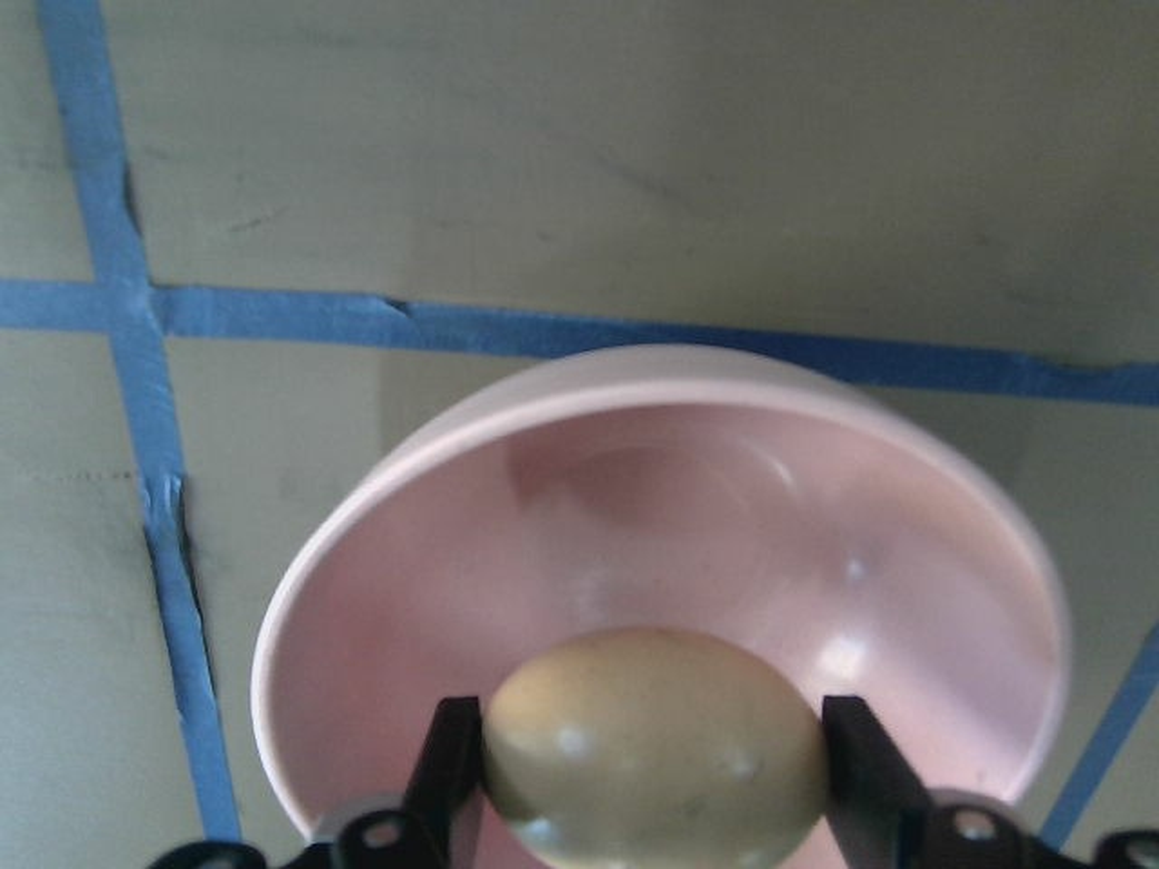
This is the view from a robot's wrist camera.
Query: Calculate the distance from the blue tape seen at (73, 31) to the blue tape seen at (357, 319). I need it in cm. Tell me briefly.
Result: Estimated: 6.3 cm.
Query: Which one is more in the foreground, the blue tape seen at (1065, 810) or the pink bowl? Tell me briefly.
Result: Looks like the pink bowl.
